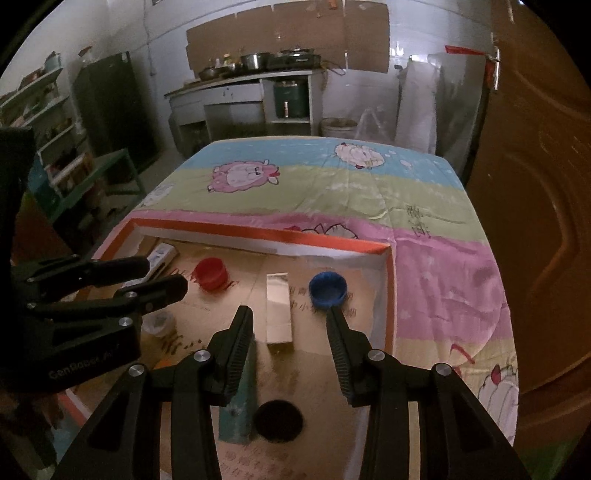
the depth at the black cap located at <279, 419>, in centimetres?
11.2
What's the actual width across the gold box, in centimetres?
1.8
Which is the more distant of the gold box and the shallow orange-rimmed tray?
shallow orange-rimmed tray
Estimate the camera's range to the blue cap located at <327, 290>. (in centimetres)
18.0
